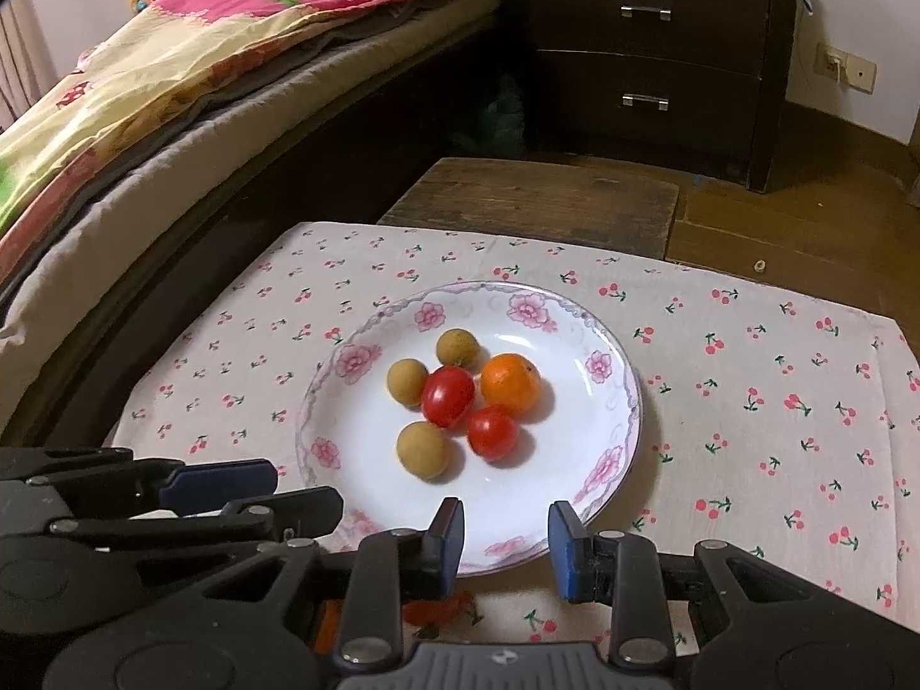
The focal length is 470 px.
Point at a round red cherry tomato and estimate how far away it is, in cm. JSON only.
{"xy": [492, 432], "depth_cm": 24.3}
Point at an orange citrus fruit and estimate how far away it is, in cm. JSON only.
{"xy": [511, 383], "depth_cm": 25.4}
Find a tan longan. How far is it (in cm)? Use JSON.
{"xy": [424, 449], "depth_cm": 24.2}
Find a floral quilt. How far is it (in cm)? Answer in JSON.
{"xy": [183, 69], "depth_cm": 31.8}
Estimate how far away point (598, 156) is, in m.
0.95
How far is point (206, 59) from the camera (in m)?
0.32
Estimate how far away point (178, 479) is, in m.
0.15
